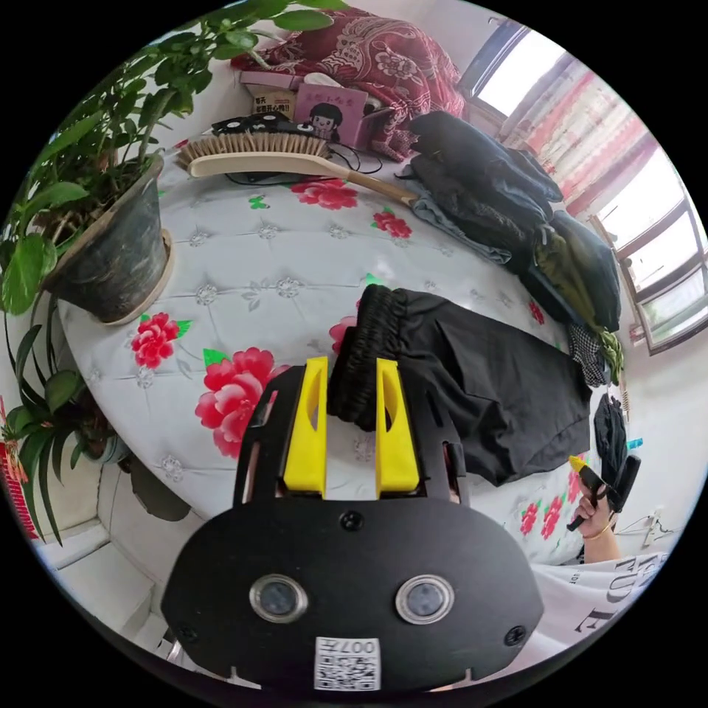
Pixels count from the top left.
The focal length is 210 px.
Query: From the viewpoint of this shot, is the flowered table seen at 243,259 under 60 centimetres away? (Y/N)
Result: Y
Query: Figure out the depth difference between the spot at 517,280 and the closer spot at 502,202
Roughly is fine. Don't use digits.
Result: fifteen centimetres
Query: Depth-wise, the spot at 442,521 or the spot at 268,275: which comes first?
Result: the spot at 442,521
